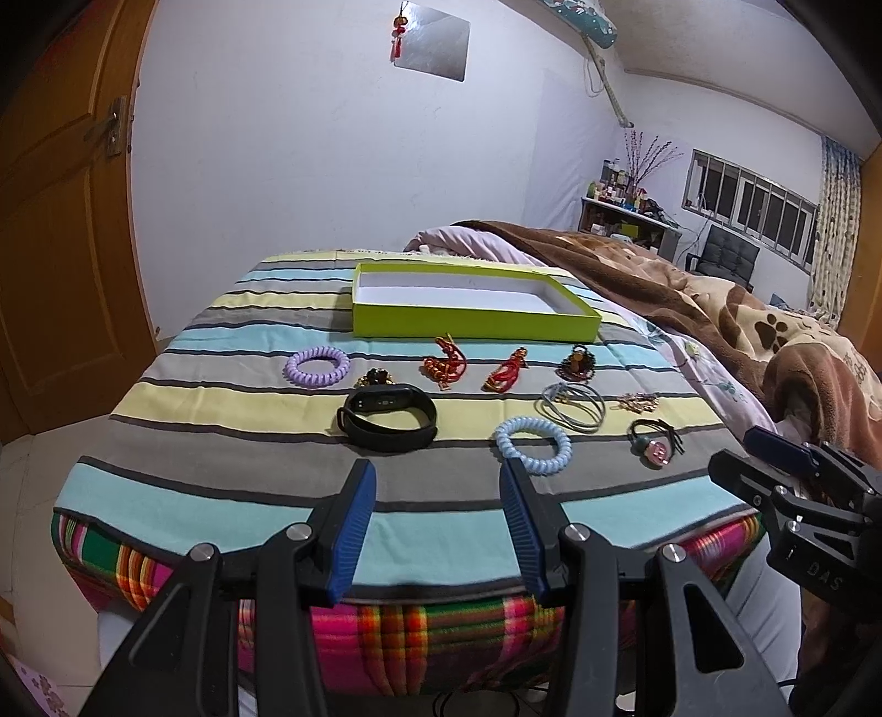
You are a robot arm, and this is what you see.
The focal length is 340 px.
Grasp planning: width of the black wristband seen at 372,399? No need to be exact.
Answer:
Around 7 cm across.
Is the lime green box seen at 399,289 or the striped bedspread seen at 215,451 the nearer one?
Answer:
Closer: the striped bedspread
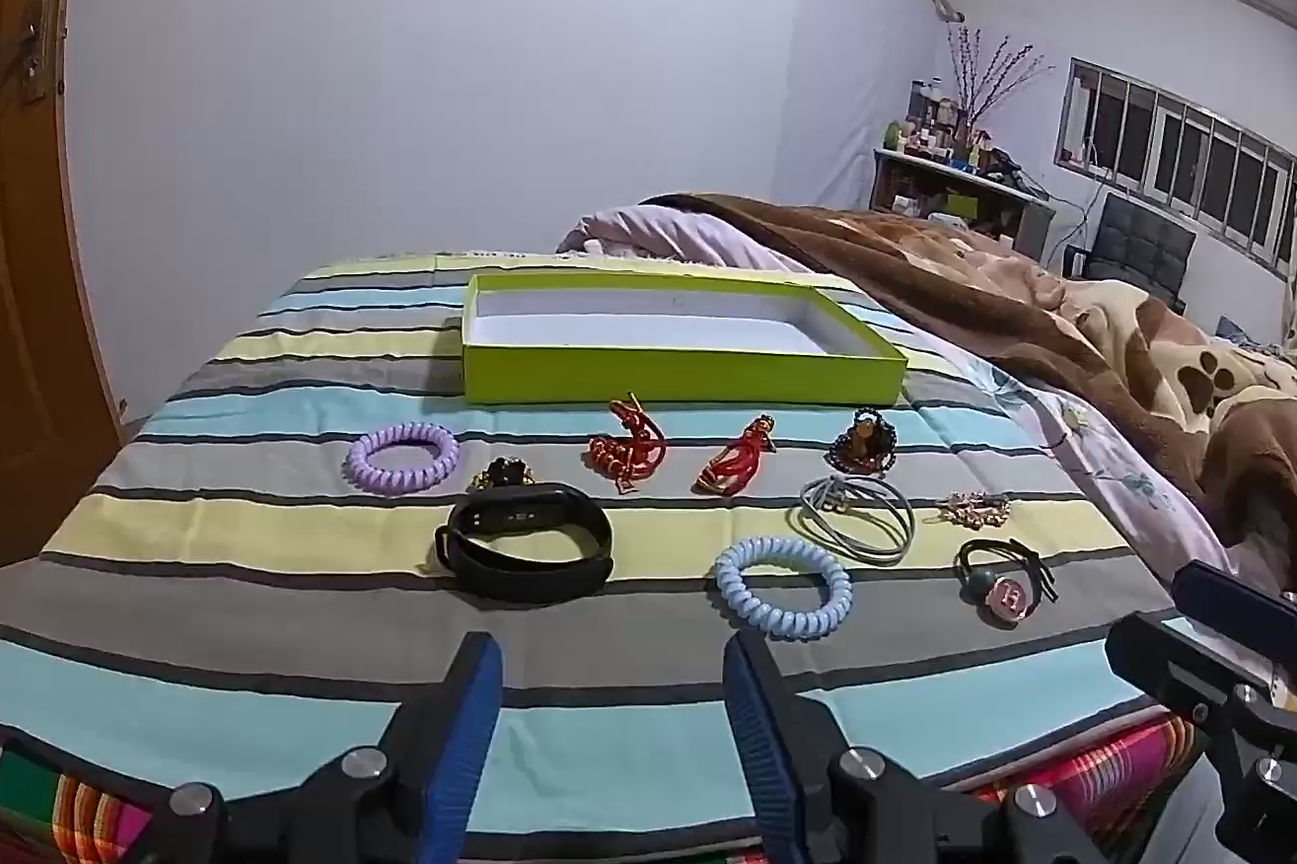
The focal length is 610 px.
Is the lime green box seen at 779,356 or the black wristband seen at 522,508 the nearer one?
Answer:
Closer: the black wristband
